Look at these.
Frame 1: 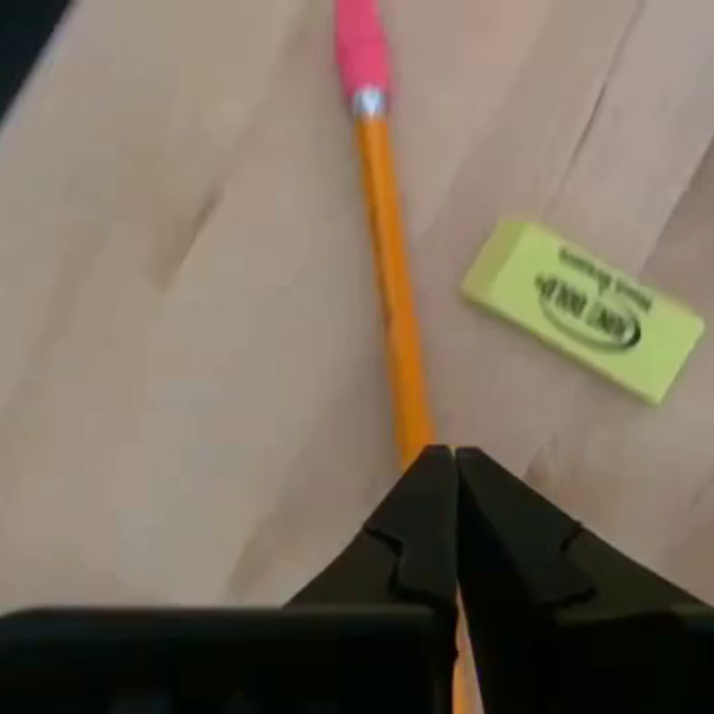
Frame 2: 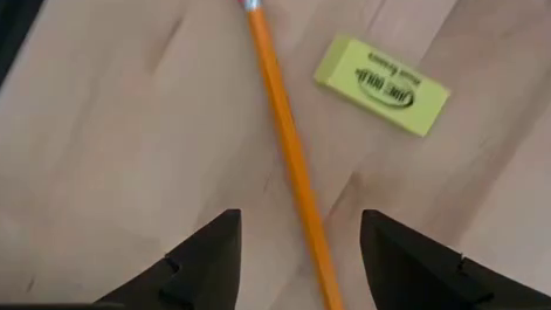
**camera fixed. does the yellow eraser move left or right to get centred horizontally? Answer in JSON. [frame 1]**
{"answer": "left"}

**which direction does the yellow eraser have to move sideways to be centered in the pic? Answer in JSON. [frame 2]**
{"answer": "left"}

